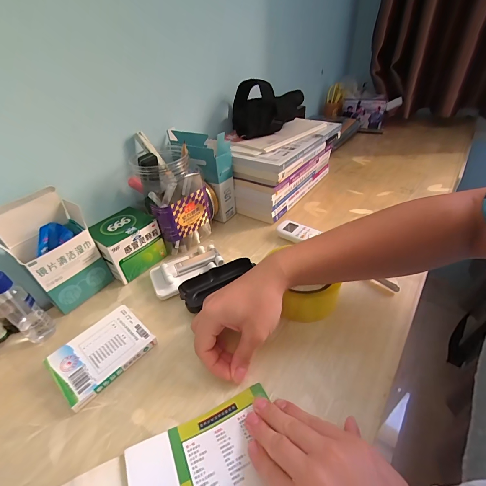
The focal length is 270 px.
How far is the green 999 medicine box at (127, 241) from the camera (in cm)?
43.4
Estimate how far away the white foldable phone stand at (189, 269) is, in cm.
41.3
